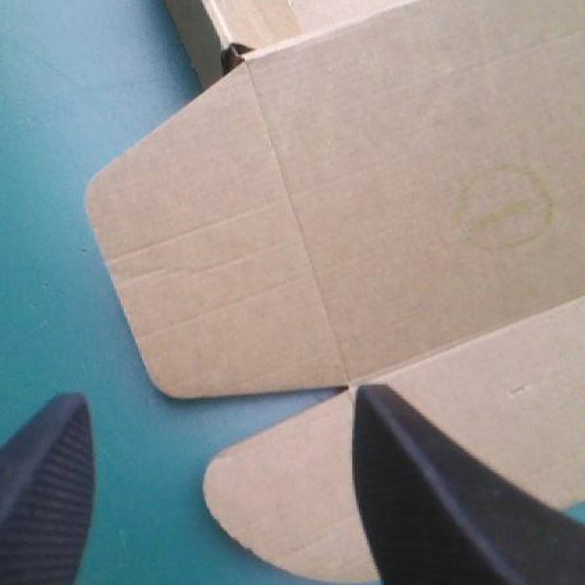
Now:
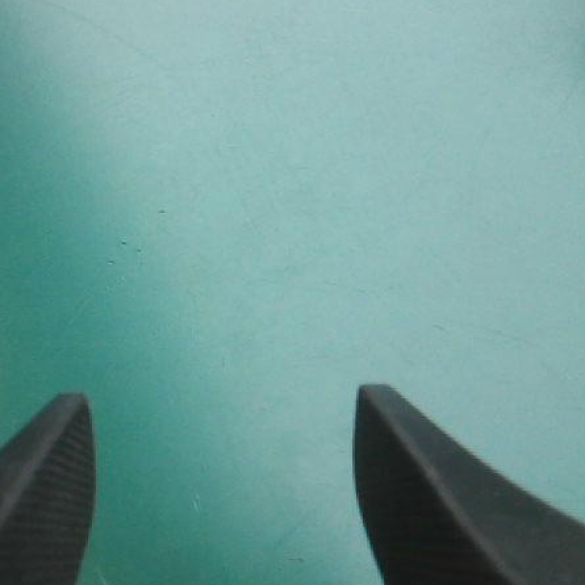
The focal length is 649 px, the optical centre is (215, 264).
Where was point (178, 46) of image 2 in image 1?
[90, 70]
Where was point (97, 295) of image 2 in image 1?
[20, 342]
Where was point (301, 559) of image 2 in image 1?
out of view
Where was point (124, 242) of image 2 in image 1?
[43, 287]
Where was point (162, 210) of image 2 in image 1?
[80, 253]
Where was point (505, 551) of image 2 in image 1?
on the gripper
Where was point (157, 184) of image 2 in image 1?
[74, 224]
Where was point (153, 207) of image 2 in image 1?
[71, 249]
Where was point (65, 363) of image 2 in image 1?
out of view
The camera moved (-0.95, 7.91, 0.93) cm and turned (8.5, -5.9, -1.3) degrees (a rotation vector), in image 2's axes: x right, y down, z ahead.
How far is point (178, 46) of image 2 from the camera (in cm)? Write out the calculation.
In image 1: (90, 70)
Lens distortion: small
Corrected for the turn = (90, 70) rotated by (-8.5, 5.9, 1.3) degrees = (164, 171)
Parallax in y = 171 - 46 = 125 px
Pixels from centre = 171 - 264 = -93 px
Depth = (focal length · move down - pixels from centre · move ahead) / parallax = (649 · 7.91 - (-93) · 0.93) / 125 = (5133.59 - (-86.49)) / 125 = 5220.08 / 125 = 41.8 cm
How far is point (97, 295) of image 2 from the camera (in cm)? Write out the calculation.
In image 1: (20, 342)
Lens distortion: small
Corrected for the turn = (20, 342) rotated by (-8.5, 5.9, 1.3) degrees = (84, 435)
Parallax in y = 435 - 295 = 140 px
Pixels from centre = 435 - 264 = 171 px
Depth = (focal length · move down - pixels from centre · move ahead) / parallax = (649 · 7.91 - 171 · 0.93) / 140 = (5133.59 - 159.03) / 140 = 4974.56 / 140 = 35.5 cm
